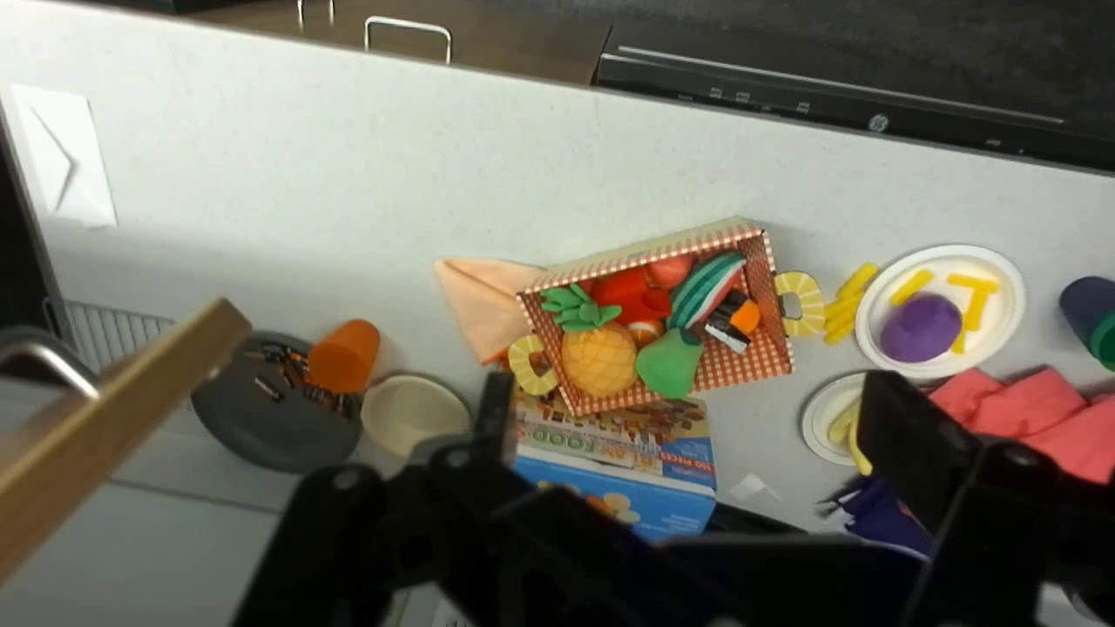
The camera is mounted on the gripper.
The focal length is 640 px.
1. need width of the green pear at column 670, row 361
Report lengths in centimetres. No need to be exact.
Roughly 7 centimetres.
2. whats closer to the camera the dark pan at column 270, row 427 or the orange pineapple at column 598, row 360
Should be the orange pineapple.
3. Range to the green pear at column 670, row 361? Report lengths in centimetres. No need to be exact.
The depth is 70 centimetres.
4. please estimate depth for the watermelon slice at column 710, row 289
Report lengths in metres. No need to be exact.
That's 0.71 metres.
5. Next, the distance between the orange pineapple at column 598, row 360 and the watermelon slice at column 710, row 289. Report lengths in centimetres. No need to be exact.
approx 15 centimetres
